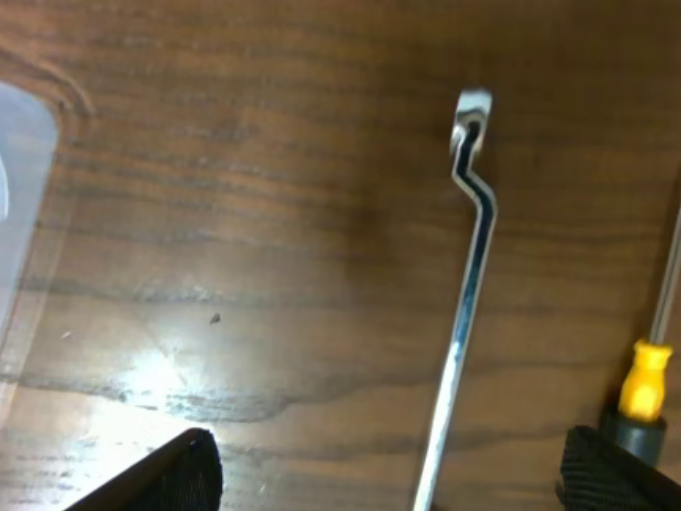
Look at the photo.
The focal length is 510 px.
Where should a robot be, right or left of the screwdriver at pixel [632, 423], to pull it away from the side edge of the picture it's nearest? left
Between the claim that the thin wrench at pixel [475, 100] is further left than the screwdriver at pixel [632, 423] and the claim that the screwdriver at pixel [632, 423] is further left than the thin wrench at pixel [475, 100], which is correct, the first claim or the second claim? the first claim
